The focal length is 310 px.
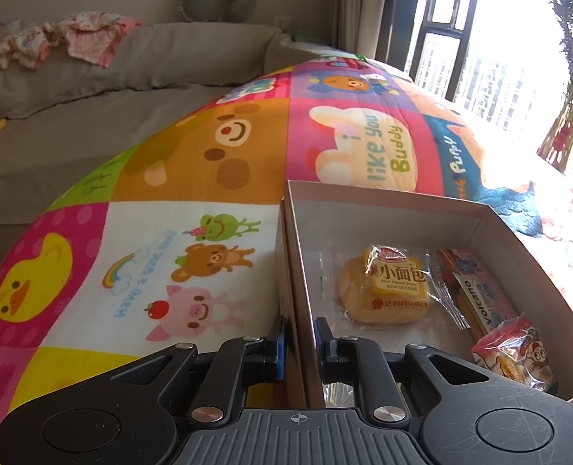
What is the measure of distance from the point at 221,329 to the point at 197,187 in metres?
0.18

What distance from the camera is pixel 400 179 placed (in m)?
0.35

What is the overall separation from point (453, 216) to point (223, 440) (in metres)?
0.26

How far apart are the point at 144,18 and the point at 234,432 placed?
1.47m

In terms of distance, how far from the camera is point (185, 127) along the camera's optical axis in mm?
376

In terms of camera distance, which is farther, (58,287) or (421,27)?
(421,27)

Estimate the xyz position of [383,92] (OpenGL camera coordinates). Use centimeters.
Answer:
(15.7, 23.2, -45.6)

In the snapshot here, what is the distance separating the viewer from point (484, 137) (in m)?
0.42

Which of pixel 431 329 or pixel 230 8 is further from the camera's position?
pixel 230 8

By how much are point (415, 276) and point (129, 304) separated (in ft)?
0.70

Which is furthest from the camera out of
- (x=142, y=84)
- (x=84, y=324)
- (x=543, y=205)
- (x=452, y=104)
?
(x=142, y=84)

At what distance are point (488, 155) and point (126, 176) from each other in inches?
19.73

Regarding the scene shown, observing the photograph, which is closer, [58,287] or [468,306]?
[468,306]

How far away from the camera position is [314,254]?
242 mm

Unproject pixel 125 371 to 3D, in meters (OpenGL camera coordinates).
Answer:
(-0.045, -0.038, -0.071)

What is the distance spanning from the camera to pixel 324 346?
10.0 centimetres

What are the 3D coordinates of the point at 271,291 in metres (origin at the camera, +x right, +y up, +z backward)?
(-0.011, -0.043, -0.223)

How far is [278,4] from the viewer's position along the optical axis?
3.696 ft

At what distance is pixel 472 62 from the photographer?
2208 mm

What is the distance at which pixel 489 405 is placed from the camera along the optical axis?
5.3 cm

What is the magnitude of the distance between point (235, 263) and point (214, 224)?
2.79 inches

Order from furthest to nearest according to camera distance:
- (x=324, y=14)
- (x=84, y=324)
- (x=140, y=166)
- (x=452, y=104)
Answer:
(x=324, y=14)
(x=452, y=104)
(x=140, y=166)
(x=84, y=324)

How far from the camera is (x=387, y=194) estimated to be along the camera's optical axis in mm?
234
